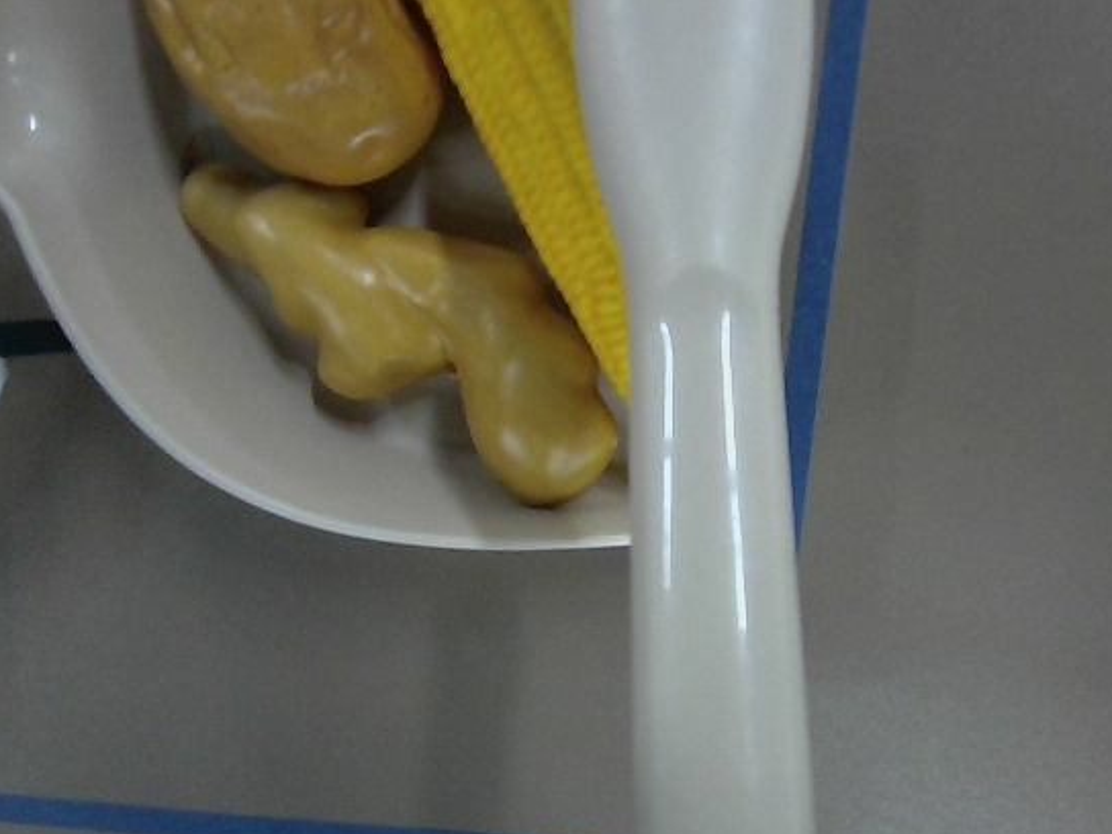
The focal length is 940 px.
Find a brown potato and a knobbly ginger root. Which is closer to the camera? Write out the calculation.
Brown potato: pixel (287, 27), depth ≈ 21.5 cm
Knobbly ginger root: pixel (399, 307), depth ≈ 24.5 cm
Comparison: 21.5 < 24.5
Closer: brown potato
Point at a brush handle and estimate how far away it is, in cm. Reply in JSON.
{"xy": [689, 17], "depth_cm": 14.7}
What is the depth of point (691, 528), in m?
0.134
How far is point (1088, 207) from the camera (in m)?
0.264
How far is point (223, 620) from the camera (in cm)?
29.3
